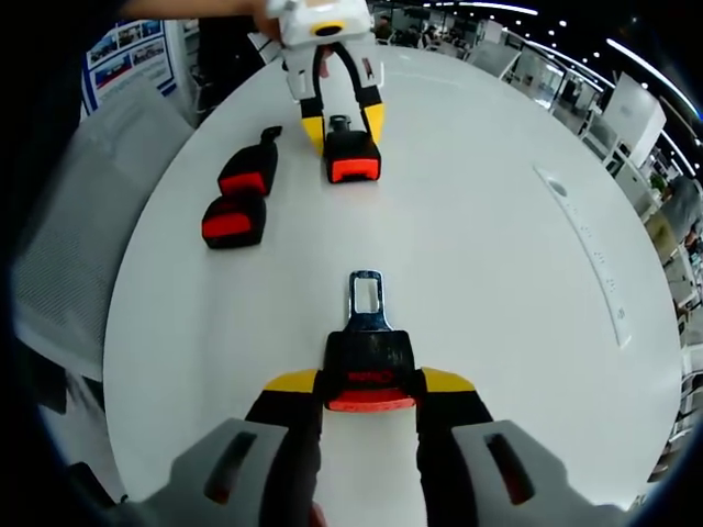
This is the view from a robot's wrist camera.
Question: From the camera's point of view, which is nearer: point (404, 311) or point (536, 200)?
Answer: It's point (404, 311).

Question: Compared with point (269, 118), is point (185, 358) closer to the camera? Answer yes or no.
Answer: yes

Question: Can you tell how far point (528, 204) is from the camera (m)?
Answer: Its depth is about 0.223 m.

